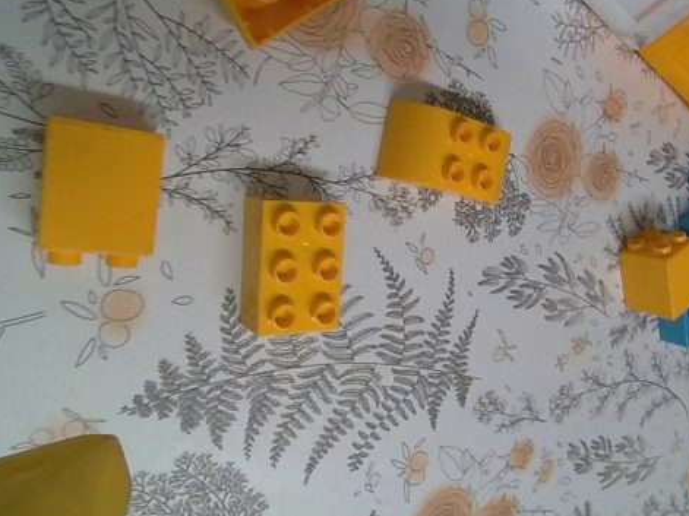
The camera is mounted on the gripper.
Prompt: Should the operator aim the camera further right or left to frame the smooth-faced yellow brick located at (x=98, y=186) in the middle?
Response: left

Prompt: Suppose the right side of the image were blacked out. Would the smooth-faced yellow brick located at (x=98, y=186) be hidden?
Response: no

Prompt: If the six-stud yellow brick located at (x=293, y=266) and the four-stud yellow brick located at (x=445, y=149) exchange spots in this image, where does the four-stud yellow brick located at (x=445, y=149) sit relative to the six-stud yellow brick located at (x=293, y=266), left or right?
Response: left

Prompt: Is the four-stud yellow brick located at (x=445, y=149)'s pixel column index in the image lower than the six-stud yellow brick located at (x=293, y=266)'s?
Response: no

